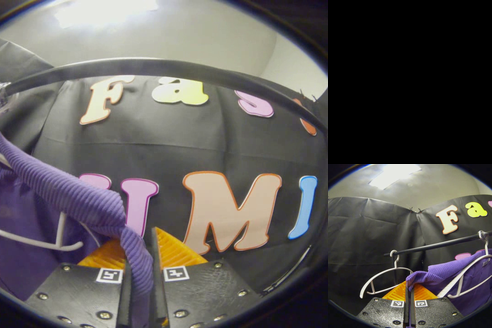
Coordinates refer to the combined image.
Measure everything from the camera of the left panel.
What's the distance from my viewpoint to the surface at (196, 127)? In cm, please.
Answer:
44.2 cm, roughly.
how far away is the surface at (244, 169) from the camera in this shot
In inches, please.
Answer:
Roughly 15.1 in.
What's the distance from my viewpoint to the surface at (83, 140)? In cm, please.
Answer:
Its depth is about 47.3 cm.
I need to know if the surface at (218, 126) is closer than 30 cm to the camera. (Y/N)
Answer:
N
